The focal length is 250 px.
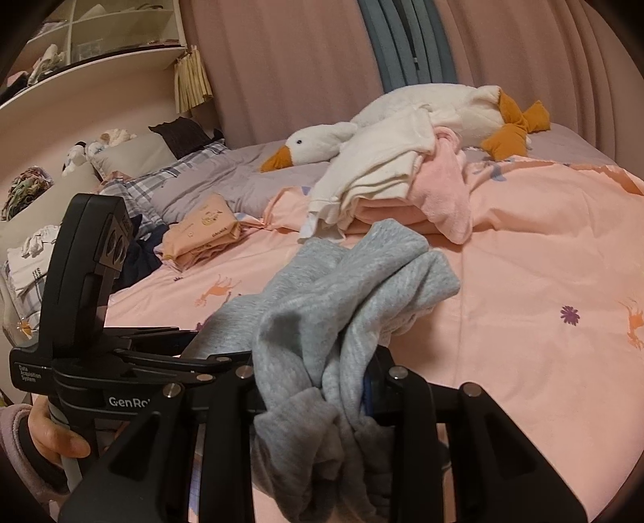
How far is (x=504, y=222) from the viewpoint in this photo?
0.957 ft

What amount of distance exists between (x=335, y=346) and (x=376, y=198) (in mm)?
251

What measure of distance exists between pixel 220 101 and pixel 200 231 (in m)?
1.288

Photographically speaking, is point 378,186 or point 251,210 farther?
point 251,210

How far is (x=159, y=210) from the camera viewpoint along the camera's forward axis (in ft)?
2.472

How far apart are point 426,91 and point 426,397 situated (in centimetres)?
71.8

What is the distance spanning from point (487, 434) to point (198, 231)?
1.688 ft

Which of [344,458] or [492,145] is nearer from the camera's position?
[344,458]

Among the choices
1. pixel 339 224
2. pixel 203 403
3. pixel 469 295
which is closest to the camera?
pixel 203 403

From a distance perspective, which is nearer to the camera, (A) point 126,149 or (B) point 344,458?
(B) point 344,458

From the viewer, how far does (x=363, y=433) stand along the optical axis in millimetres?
72

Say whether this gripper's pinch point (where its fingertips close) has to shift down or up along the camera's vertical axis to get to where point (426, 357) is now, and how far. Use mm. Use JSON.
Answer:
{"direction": "down", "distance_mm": 45}

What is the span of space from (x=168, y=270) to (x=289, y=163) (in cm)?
47.6

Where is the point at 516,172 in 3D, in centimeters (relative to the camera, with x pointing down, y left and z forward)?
(-15.4, -32.9, 30.4)

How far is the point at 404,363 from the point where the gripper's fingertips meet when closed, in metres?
0.105

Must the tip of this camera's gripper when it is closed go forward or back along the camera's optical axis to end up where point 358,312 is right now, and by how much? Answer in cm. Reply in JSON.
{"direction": "back", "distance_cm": 3.4}

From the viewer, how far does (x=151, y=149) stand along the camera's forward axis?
93.8cm

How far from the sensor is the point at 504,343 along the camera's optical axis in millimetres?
163

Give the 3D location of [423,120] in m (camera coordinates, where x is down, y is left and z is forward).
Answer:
(-0.206, -0.145, 0.293)

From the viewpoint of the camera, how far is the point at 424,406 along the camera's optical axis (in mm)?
61

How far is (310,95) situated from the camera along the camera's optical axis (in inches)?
41.70

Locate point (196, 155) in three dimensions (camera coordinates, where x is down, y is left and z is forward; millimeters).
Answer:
(-538, 634, 1034)

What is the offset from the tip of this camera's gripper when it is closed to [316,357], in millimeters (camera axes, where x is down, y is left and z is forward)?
(-1, 4, -41)

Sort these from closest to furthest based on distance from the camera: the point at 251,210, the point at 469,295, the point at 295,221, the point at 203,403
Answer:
the point at 203,403 → the point at 469,295 → the point at 295,221 → the point at 251,210

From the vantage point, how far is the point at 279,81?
104.9 cm

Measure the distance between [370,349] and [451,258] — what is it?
24.6cm
